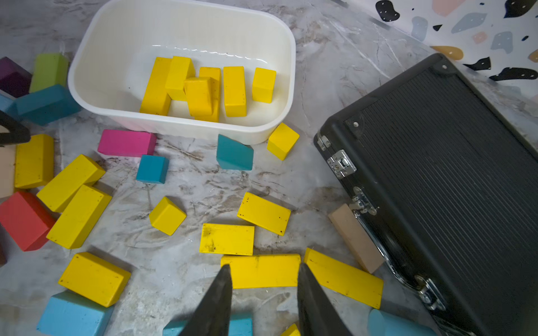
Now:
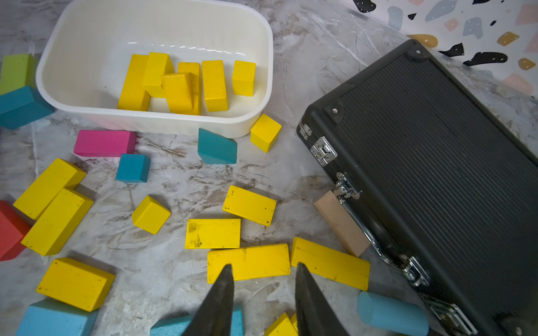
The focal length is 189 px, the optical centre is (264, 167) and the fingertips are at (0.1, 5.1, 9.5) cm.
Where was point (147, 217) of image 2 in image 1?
[164, 219]
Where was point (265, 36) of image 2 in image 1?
[288, 44]
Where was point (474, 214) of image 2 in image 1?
[497, 240]
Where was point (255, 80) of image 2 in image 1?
[275, 87]
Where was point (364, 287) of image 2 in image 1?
[377, 305]
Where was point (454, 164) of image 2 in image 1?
[478, 186]
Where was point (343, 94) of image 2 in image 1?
[365, 108]
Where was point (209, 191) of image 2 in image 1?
[224, 196]
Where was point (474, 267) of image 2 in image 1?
[496, 296]
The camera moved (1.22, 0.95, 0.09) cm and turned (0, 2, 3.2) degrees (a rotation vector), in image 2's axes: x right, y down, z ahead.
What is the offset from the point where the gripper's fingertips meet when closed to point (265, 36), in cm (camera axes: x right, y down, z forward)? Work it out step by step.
Match in image 1: (288, 44)
Lens distortion: small
Corrected for the turn = (288, 44) rotated by (0, -2, -3.2) degrees = (274, 43)
Parallax in x = 274 − 265 = 9 px, too small to triangulate
Depth by eye ≈ 23.8 cm
Right of the camera ≈ 0.1 cm
Down from the camera ≈ -15.4 cm
From the fingertips = (right, down, depth) − fingertips = (0.1, -15.4, 23.8) − (0.1, 5.1, 9.5) = (0.0, -20.5, 14.3) cm
Would the fingertips close on that exact spot? no
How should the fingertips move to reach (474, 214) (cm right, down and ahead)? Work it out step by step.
Match in image 1: (497, 240)
Lens distortion: small
Corrected for the turn = (497, 240) rotated by (0, -2, -3.2) degrees = (485, 225)
Parallax in x = 485 − 474 = 11 px
Pixels from centre = 485 − 264 = 221 px
Depth = (focal length × move right − pixels from centre × move ahead) / parallax = (189 × 1.22 − 221 × 0.09) / 11 = (230.58 − 19.89) / 11 = 210.69 / 11 = 19.2 cm
Right of the camera ≈ 21.4 cm
Down from the camera ≈ 4.5 cm
From the fingertips = (right, down, depth) − fingertips = (21.4, 4.5, 19.2) − (0.1, 5.1, 9.5) = (21.3, -0.6, 9.7) cm
Would the fingertips close on that exact spot? no
